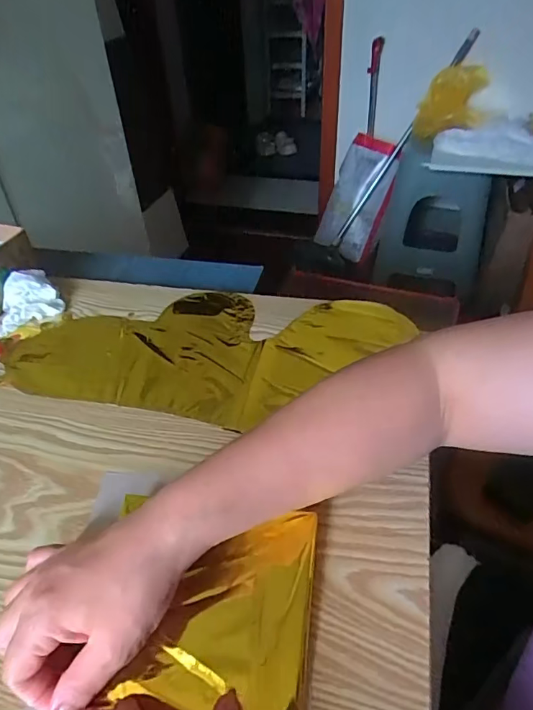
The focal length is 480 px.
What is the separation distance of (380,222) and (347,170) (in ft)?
1.052

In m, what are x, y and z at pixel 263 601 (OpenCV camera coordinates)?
(-0.002, 0.158, 0.305)

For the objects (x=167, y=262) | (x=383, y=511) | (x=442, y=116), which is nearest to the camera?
(x=383, y=511)

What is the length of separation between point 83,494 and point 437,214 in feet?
5.927

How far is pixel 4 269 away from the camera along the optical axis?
0.567 metres

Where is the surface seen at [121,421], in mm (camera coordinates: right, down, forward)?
(-133, 61, 435)

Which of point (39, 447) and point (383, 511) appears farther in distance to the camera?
point (39, 447)

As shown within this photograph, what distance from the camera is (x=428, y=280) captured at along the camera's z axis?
2.088 m

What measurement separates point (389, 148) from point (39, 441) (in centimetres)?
221.6

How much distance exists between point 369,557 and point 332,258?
76.31 inches

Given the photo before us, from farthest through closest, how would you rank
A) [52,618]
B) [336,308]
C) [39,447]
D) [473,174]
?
[473,174] → [336,308] → [39,447] → [52,618]

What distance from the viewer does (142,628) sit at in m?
0.252

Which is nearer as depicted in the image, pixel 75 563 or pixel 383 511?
pixel 75 563

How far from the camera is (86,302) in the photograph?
1.932 feet

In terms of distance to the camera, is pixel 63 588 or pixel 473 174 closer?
pixel 63 588

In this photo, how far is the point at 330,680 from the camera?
0.903 feet

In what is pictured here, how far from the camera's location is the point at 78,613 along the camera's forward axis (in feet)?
0.805

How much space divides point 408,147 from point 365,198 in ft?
0.860

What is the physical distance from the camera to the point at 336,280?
42.58 inches

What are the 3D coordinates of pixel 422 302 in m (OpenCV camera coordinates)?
(0.336, -0.113, 1.051)

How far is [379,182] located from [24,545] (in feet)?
6.877

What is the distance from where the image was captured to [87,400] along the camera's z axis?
1.497 feet

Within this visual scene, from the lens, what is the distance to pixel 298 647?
29.0 cm
